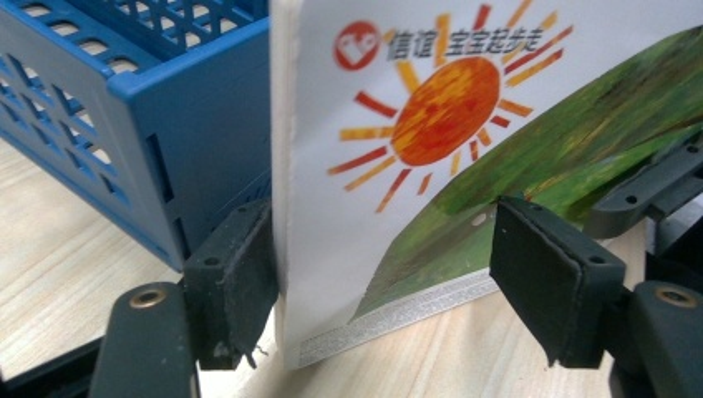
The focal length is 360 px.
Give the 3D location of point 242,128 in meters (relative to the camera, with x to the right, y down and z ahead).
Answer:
(-0.036, -0.023, 0.118)

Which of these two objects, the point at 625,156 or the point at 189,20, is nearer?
the point at 625,156

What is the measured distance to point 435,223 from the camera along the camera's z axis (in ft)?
0.286

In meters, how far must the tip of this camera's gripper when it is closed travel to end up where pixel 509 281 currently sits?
0.041

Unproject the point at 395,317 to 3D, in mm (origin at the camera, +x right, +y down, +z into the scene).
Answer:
(18, 48, 147)

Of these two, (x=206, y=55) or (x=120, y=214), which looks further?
(x=120, y=214)

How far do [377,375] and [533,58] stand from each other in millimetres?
123

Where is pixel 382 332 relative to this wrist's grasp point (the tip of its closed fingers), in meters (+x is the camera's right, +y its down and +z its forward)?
(0.003, 0.047, 0.034)

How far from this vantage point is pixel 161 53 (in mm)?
212

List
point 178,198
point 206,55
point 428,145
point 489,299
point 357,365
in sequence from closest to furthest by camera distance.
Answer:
point 428,145
point 206,55
point 178,198
point 357,365
point 489,299

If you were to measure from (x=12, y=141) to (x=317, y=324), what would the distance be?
16.8 centimetres

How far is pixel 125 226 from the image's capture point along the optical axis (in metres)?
0.146

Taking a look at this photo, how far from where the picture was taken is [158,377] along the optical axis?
0.149ft

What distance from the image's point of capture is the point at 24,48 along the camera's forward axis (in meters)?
0.093

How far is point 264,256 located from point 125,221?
99mm

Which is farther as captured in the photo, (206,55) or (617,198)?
(617,198)

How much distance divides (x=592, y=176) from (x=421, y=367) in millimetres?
95

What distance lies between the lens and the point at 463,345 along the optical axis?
15.3cm

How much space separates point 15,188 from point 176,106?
0.122 metres

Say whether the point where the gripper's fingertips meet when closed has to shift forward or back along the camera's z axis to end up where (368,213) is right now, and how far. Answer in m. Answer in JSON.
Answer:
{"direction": "back", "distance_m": 0.040}

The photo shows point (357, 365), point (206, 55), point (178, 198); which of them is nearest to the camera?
point (206, 55)

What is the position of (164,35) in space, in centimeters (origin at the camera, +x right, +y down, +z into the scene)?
(-10.6, -9.3, 20.3)

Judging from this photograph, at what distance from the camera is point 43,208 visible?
5.95 inches

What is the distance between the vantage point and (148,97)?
80 millimetres

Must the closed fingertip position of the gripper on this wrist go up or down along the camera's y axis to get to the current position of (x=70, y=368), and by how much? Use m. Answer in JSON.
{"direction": "down", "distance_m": 0.019}

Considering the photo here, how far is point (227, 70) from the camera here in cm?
9.7
